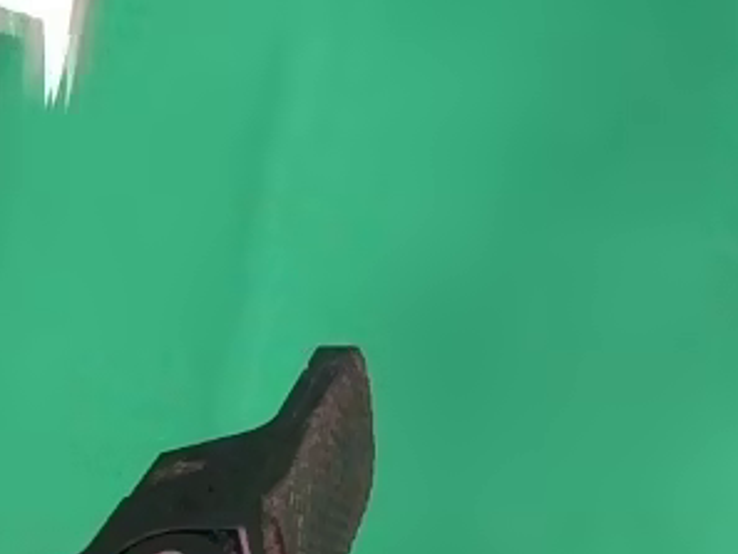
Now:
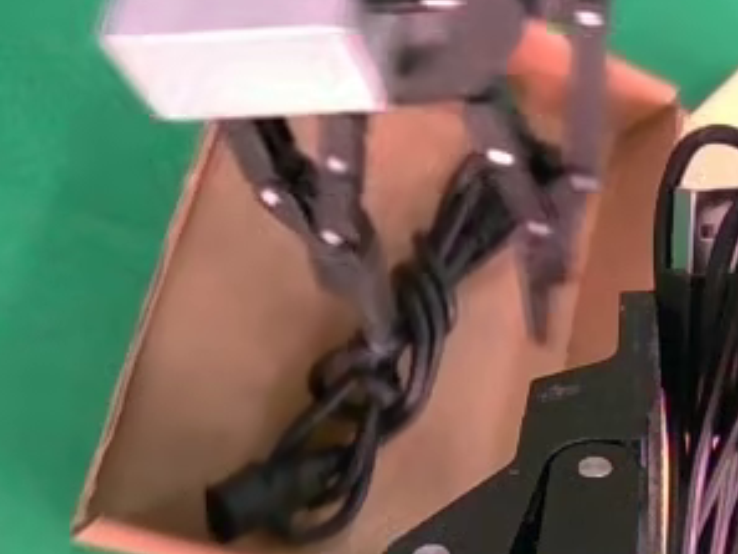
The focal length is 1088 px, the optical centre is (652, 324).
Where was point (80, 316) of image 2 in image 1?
out of view
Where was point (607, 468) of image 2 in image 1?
on the gripper
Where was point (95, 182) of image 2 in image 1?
out of view
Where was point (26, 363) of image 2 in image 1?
out of view
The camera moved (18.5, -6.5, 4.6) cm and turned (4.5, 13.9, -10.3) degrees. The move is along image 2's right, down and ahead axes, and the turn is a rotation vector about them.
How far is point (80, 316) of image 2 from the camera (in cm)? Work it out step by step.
In image 1: out of view, so can't triangulate
Depth by eye ~ 38.8 cm
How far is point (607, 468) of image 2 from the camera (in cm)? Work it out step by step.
In image 1: it moves with the camera, so can't triangulate
Depth by eye ~ 11.1 cm
